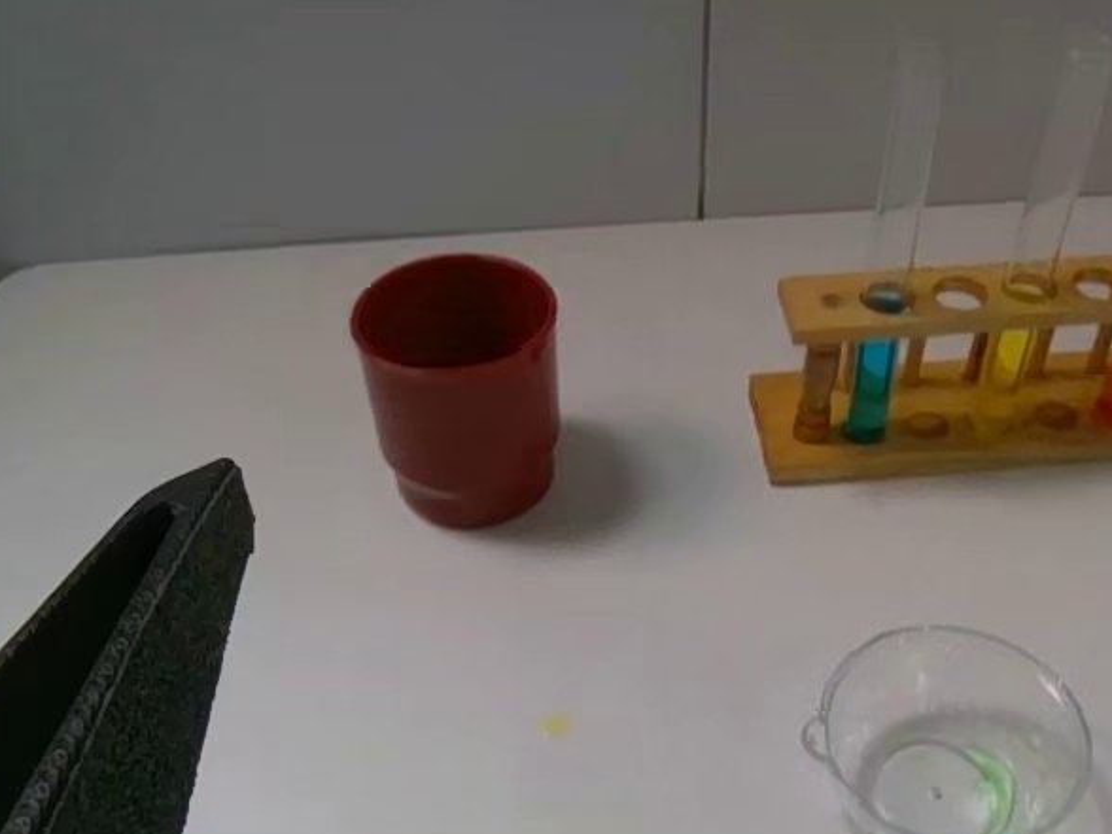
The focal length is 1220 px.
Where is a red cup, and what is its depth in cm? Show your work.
Location: (454, 324)
Edges: (452, 256), (460, 528)
Apparent span = sqrt((460 - 452)^2 + (528 - 256)^2) = 272 px
True span ≈ 11.4 cm
Distance from the camera = focal length * true span / apparent span = 1220 * 11.4 / 272 = 51.1 cm
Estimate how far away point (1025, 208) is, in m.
0.676
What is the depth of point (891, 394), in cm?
55.3
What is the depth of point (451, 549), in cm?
51.0
